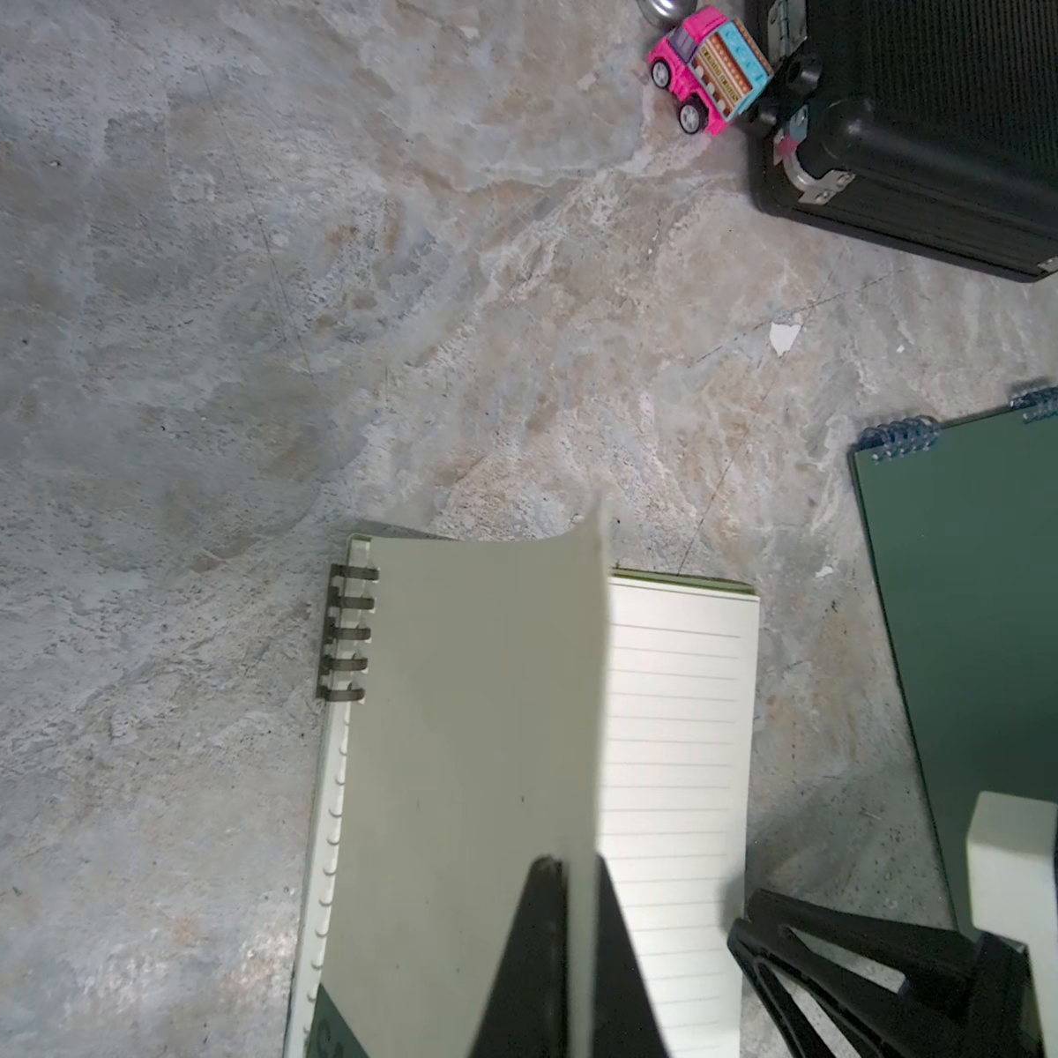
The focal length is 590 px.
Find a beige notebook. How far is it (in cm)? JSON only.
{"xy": [645, 799], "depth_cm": 25.6}
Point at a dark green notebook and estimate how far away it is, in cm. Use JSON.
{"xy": [969, 504], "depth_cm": 33.2}
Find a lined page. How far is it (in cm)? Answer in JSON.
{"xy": [687, 633], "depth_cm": 26.6}
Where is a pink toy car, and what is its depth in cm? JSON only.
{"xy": [711, 68], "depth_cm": 26.0}
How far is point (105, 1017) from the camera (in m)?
0.185
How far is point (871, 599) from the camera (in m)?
0.308
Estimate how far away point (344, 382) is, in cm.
22.5
